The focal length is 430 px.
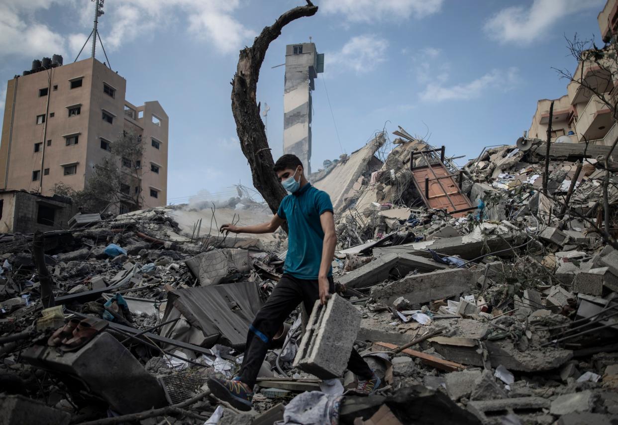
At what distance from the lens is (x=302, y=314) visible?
10.6 ft

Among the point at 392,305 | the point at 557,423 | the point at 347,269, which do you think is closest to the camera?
the point at 557,423

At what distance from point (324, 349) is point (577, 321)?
6.42ft

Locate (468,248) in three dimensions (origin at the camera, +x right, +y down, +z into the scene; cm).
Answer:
(226, 50, 609)

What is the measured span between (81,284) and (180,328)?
3.63 metres

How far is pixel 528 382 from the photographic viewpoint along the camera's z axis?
9.82 feet

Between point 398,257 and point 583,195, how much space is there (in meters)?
4.79

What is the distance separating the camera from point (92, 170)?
85.8 feet

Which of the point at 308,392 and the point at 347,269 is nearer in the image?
the point at 308,392

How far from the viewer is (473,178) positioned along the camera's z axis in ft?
39.2

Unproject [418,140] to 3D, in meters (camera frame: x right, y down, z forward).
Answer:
(3.89, -2.55, 15.22)

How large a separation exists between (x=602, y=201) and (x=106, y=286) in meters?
6.87

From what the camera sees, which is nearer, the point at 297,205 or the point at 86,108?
the point at 297,205

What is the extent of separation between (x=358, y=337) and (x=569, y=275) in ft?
7.25

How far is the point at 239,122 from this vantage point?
5.26 m

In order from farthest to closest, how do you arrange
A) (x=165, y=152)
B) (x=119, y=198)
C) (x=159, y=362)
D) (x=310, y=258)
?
(x=165, y=152) > (x=119, y=198) > (x=159, y=362) > (x=310, y=258)

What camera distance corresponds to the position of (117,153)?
1069 inches

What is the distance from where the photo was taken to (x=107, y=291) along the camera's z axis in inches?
231

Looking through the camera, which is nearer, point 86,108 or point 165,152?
point 86,108

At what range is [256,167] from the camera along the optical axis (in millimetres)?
5164

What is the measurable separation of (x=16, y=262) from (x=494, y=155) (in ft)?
44.5

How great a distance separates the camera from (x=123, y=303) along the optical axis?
15.1 feet

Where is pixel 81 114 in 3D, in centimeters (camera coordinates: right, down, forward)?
(-1417, -609, 2675)
